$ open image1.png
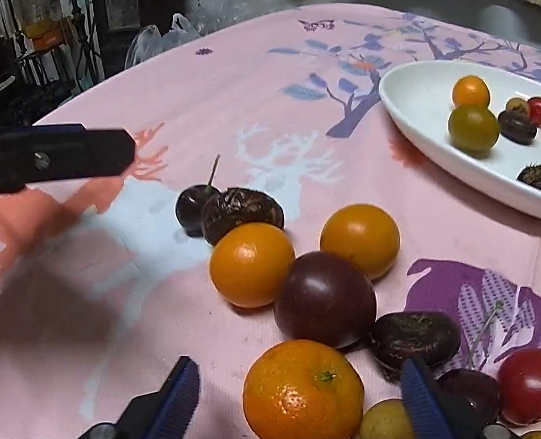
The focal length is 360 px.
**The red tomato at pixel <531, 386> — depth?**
0.098 m

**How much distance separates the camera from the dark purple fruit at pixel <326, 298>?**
0.127 m

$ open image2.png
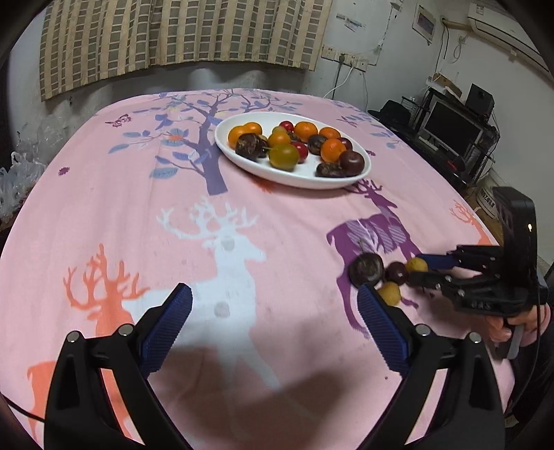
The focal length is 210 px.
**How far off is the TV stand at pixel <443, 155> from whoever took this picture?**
0.890 m

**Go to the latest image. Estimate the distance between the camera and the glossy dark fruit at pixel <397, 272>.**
0.183 m

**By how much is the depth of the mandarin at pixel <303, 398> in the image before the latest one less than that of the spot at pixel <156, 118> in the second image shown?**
0.265 m

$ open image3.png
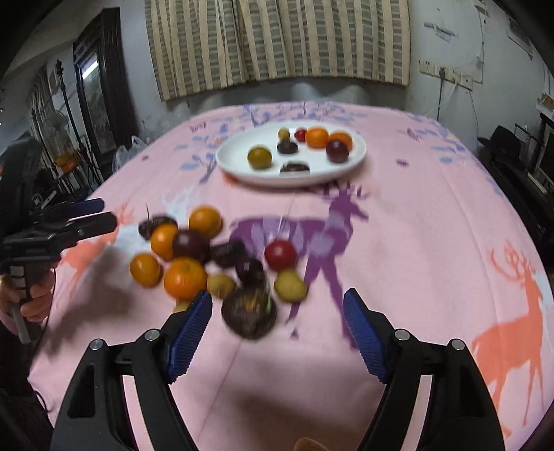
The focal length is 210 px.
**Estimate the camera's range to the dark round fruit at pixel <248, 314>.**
0.149 m

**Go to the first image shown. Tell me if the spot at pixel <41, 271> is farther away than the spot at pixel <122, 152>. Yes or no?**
yes

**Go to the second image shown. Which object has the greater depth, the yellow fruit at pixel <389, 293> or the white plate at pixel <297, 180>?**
the white plate

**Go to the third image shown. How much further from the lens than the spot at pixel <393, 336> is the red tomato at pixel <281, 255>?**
0.118 m

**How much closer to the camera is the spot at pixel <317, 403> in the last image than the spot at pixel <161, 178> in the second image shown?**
0.133 m

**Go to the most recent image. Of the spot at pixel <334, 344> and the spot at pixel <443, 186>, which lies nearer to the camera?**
the spot at pixel <334, 344>

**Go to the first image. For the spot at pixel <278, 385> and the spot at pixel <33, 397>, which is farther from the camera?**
the spot at pixel <33, 397>

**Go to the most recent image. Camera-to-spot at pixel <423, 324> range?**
0.138 m

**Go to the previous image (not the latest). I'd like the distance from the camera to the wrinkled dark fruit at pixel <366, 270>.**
0.182 m

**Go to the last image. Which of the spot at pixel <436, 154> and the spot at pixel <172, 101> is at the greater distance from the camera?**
the spot at pixel <172, 101>

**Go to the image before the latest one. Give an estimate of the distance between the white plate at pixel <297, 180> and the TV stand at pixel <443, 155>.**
1.220 m

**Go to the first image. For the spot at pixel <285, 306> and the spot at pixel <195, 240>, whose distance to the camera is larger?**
the spot at pixel <195, 240>

